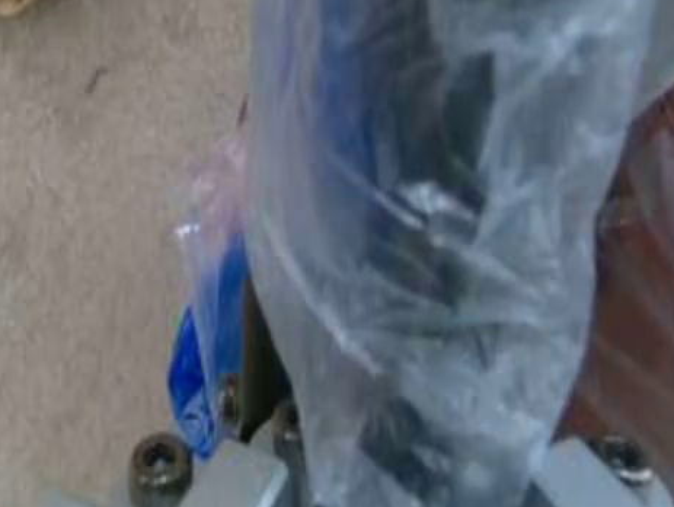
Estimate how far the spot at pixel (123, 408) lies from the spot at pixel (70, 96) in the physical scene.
About 12.4 cm.
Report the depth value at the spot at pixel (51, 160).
About 35.1 cm from the camera.
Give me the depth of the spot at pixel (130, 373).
Looks like 36.8 cm.
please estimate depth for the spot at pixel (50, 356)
It's 35.5 cm away.
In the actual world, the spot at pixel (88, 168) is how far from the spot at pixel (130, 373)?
8.3 cm or so.
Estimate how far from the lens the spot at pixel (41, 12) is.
Close to 34.7 cm.
